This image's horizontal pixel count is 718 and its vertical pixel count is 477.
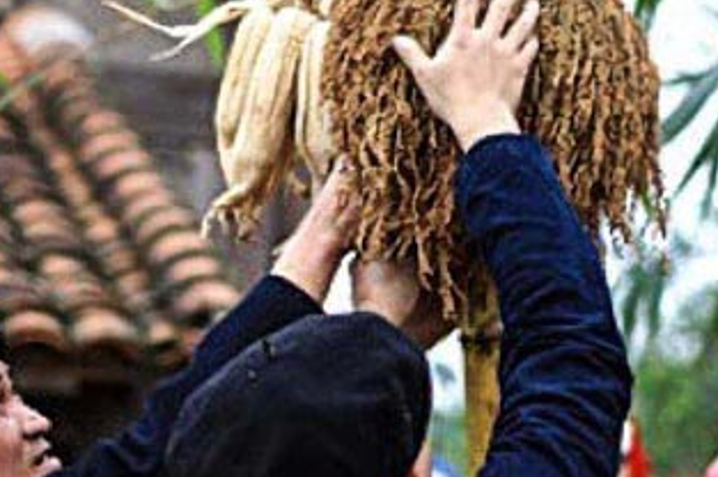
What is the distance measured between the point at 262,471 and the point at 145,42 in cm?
614

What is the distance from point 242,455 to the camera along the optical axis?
2.31 meters

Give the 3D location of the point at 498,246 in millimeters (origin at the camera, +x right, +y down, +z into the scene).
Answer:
(130, 7, 2553)

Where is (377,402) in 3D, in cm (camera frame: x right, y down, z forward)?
(2, 14, 232)

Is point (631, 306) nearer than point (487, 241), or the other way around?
point (487, 241)

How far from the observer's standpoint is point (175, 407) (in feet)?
9.37

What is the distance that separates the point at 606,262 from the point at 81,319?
165 inches

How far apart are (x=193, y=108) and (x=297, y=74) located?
5.38 metres

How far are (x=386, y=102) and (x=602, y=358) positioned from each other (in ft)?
1.27

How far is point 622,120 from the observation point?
9.06 feet

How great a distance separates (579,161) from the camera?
274cm

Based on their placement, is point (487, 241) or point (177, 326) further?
point (177, 326)

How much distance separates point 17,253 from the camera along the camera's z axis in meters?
7.32

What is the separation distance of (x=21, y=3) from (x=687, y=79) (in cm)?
335

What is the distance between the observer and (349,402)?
231 centimetres

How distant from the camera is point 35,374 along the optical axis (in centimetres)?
700

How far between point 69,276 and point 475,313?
14.7 ft

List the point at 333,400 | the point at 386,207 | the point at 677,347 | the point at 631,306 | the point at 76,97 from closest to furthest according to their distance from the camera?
the point at 333,400 < the point at 386,207 < the point at 631,306 < the point at 76,97 < the point at 677,347

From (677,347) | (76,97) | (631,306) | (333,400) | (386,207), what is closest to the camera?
(333,400)

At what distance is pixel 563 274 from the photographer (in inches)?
99.2

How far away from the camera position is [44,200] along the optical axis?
7.69 meters

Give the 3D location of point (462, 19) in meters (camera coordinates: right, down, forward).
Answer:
(0.10, -0.22, 2.69)
